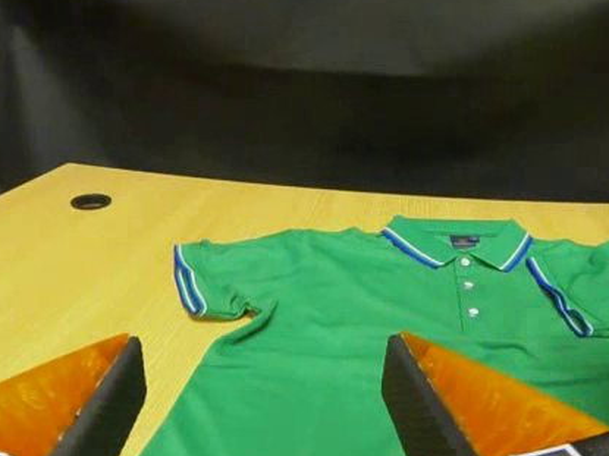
Q: What is the direct line distance between the surface at (x=308, y=351) and the surface at (x=467, y=418)? Tell me briefly.
A: The Euclidean distance from the surface at (x=308, y=351) to the surface at (x=467, y=418) measures 230 millimeters.
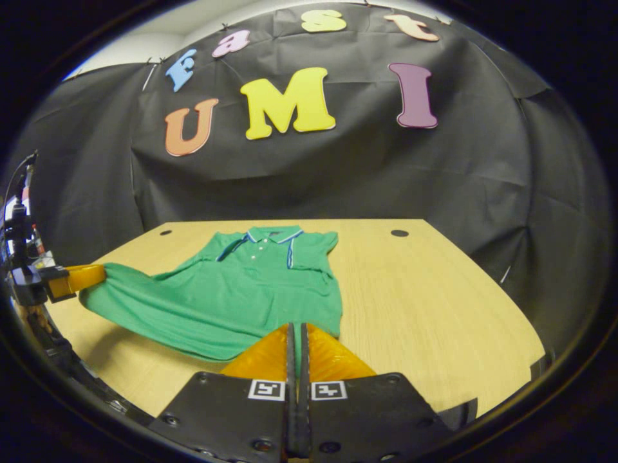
Q: What is the direct line distance between the surface at (x=306, y=199) and the surface at (x=405, y=199)? Tell me briefly.
A: The Euclidean distance from the surface at (x=306, y=199) to the surface at (x=405, y=199) measures 358 millimeters.
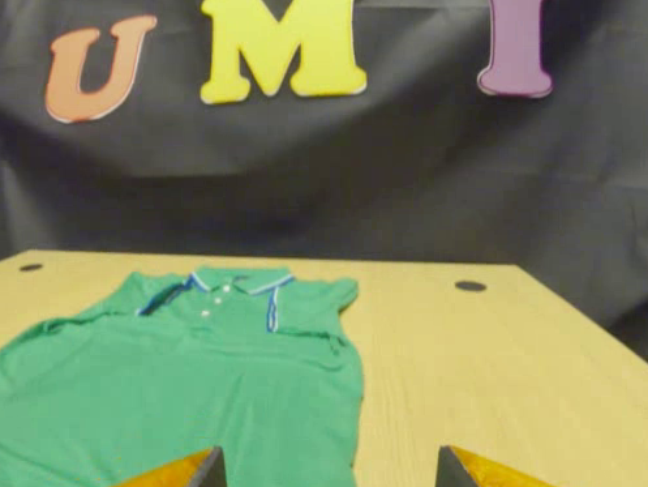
Q: What is the direct line distance between the surface at (x=261, y=304) and the surface at (x=589, y=248)? Tell me briefly.
A: The Euclidean distance from the surface at (x=261, y=304) to the surface at (x=589, y=248) measures 596 millimeters.
